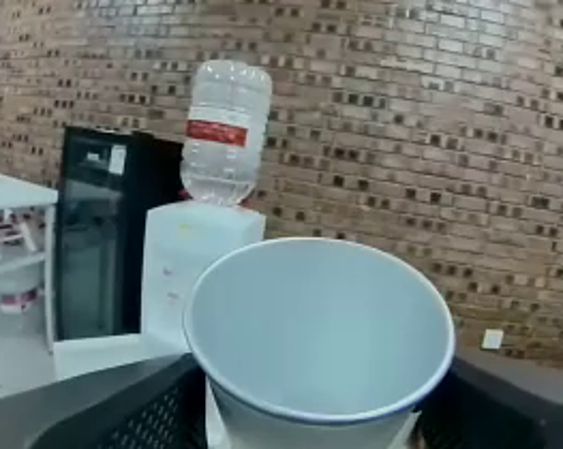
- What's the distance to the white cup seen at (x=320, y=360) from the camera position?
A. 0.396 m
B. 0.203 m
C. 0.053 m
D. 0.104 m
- D
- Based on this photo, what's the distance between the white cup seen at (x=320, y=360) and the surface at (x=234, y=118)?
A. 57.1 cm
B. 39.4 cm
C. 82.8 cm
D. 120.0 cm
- C
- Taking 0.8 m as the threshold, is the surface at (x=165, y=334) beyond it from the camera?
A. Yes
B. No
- A
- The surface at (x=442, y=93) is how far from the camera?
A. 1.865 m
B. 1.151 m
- B
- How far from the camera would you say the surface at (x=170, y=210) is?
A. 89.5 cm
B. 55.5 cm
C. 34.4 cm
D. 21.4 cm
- A
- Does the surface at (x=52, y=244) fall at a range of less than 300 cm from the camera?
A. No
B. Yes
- B
